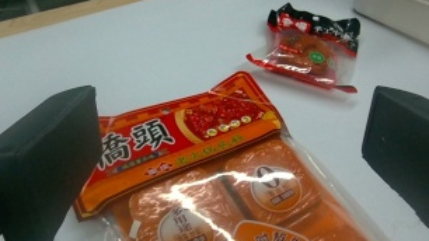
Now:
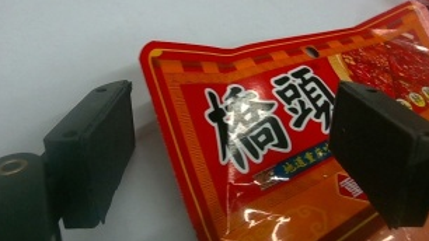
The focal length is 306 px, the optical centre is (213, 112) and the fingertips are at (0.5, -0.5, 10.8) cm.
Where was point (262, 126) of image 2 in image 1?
[118, 149]
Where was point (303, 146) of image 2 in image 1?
[137, 156]
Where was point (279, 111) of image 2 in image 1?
[130, 142]
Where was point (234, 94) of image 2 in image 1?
[109, 136]
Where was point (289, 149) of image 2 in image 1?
[128, 158]
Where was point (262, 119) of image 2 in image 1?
[119, 146]
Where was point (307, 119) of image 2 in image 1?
[145, 144]
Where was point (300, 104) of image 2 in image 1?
[143, 138]
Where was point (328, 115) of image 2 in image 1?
[158, 141]
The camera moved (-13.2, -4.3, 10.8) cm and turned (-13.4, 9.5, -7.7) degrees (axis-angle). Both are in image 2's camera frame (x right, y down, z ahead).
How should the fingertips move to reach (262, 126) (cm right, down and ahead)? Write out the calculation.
Same point in image 1: (118, 149)
Lens distortion: small
With the camera's turn undone = (118, 149) rotated by (13.4, -9.5, 7.7) degrees = (59, 60)
Shift in x = 59 - 262 = -203 px
Pixels from centre = 59 - 213 = -154 px
Depth = (focal length · move right - pixels from centre · move ahead) / shift = (306 · (-13.2) - (-154) · 10.8) / (-203) = (-4039.2 - (-1663.2)) / (-203) = -2376 / (-203) = 11.7 cm
Right of the camera = (x - centre x) · depth / focal length = (262 - 213) · 11.7 / 306 = 1.9 cm
Down from the camera = (y - centre y) · depth / focal length = (126 - 112) · 11.7 / 306 = 0.5 cm
From the fingertips = (right, down, depth) - fingertips = (1.9, 0.5, 11.7) - (0.5, -0.5, 10.8) = (1.4, 1.0, 0.9) cm
If I closed now, would that point be between the fingertips? maybe
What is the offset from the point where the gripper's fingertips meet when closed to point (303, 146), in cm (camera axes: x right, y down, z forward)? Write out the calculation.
Same point in image 1: (137, 156)
Lens distortion: small
With the camera's turn undone = (137, 156) rotated by (13.4, -9.5, 7.7) degrees = (80, 70)
Shift in x = 80 - 303 = -223 px
Pixels from centre = 80 - 213 = -133 px
Depth = (focal length · move right - pixels from centre · move ahead) / shift = (306 · (-13.2) - (-133) · 10.8) / (-223) = (-4039.2 - (-1436.4)) / (-223) = -2602.8 / (-223) = 11.7 cm
Right of the camera = (x - centre x) · depth / focal length = (303 - 213) · 11.7 / 306 = 3.4 cm
Down from the camera = (y - centre y) · depth / focal length = (146 - 112) · 11.7 / 306 = 1.3 cm
From the fingertips = (right, down, depth) - fingertips = (3.4, 1.3, 11.7) - (0.5, -0.5, 10.8) = (2.9, 1.8, 0.9) cm
If I closed now, would that point be between the fingertips? no
